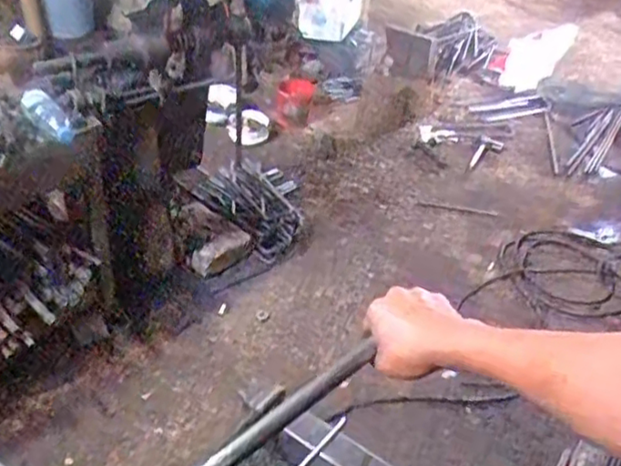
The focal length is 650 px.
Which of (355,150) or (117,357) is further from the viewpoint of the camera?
(355,150)

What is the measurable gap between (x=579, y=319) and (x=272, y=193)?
1.096 metres

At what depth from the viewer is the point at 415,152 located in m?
2.607

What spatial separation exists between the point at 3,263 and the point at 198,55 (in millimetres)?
723

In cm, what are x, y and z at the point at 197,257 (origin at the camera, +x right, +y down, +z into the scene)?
(-34.3, 7.3, 198.0)

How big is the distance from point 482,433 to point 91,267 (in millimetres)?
1072

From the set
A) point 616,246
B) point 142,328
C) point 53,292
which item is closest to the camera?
point 53,292

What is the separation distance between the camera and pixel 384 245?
216.6 cm

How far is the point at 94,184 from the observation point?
1652 mm

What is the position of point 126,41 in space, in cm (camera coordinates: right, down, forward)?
(-43.8, -45.5, 155.4)

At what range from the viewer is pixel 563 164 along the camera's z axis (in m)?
2.668

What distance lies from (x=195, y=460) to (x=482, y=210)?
1.412 m

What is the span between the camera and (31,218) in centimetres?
153.0

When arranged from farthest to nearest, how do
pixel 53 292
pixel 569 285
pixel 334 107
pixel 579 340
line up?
pixel 334 107
pixel 569 285
pixel 53 292
pixel 579 340

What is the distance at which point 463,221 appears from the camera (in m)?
2.393

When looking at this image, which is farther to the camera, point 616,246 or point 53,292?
point 616,246

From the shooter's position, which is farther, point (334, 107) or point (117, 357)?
point (334, 107)

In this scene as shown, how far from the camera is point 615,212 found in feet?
7.674

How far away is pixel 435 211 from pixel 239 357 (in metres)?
0.977

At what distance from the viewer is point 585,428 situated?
0.418 m

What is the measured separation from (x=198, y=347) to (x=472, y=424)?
0.756 meters

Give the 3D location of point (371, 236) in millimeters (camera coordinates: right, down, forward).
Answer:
(205, 11, 2187)

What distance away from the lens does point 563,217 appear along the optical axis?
94.55 inches
